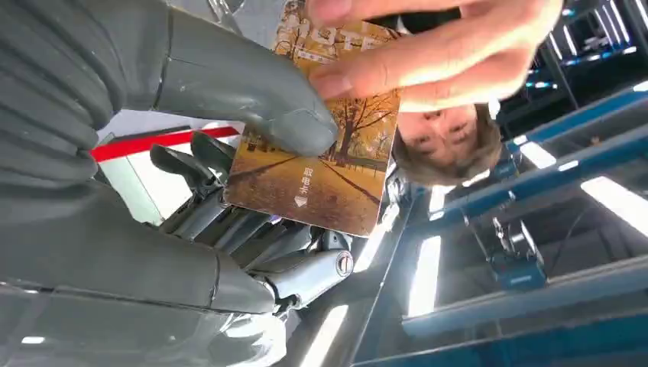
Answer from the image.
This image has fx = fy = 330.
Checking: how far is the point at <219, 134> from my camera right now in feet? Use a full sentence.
The scene depth at the point at <219, 134> is 4.6 feet.
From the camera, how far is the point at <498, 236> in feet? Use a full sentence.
From the viewpoint of this photo, the point at <498, 236> is 6.5 feet away.
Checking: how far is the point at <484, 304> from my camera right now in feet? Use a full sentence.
The range from the camera to the point at <484, 304> is 6.8 feet.
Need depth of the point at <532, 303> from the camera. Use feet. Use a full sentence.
The image puts the point at <532, 303> at a depth of 6.5 feet.
